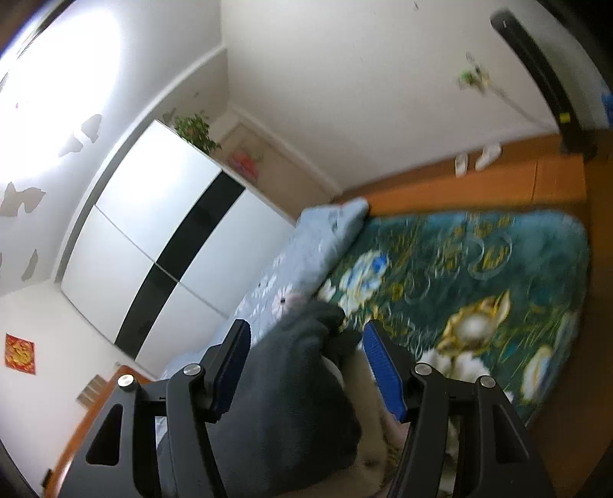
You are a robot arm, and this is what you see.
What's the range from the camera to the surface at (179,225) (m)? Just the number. 1.85
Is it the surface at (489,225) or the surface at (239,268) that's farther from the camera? surface at (239,268)
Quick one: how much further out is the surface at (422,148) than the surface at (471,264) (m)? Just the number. 1.33
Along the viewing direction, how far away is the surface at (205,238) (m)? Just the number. 1.93
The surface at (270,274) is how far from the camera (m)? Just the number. 1.41
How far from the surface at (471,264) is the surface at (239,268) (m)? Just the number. 1.91
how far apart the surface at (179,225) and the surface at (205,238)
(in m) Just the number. 0.28
